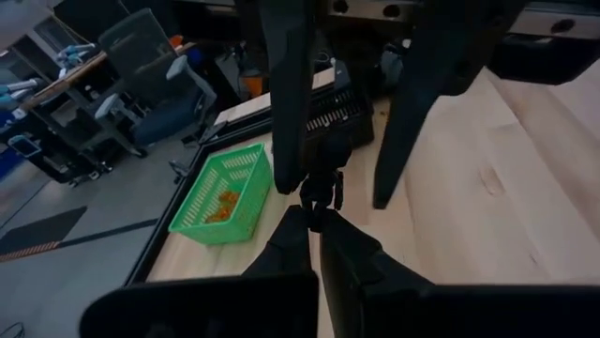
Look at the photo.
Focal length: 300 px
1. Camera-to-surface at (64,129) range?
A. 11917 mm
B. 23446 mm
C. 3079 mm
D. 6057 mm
C
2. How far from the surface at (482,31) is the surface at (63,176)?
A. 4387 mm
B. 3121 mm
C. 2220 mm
A
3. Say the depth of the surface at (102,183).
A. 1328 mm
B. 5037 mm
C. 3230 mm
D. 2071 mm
C
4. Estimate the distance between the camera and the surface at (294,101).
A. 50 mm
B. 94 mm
B
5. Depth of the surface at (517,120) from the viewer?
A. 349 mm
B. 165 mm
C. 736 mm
A
